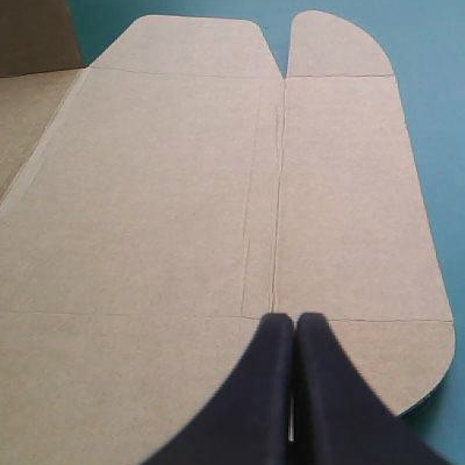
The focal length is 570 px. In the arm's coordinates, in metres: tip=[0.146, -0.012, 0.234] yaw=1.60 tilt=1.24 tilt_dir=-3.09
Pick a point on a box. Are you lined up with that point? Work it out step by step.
Box: at (150, 184)
Going straight down, the gripper lands: below the picture
Gap right in the picture ~ -0.092 m
Gap up in the picture ~ 0.207 m
Picture right, in the arm's axes = (cos(yaw), sin(yaw)) = (cos(1.60), sin(1.60)) = (-0.029, 1.000)
Picture up, in the arm's axes = (-sin(yaw), cos(yaw)) = (-1.000, -0.029)
Move = gap right * picture right + gap up * picture up = -0.092 * (-0.029, 1.000) + 0.207 * (-1.000, -0.029) = (-0.204, -0.098) m
Target = tip + move = (0.146, -0.012) + (-0.204, -0.098) = (-0.058, -0.110) m
Length of the move = sqrt((-0.204)**2 + (-0.098)**2) = 0.226 m
Lined up (within 0.02 m)? 0.226 >= 0.02, so no
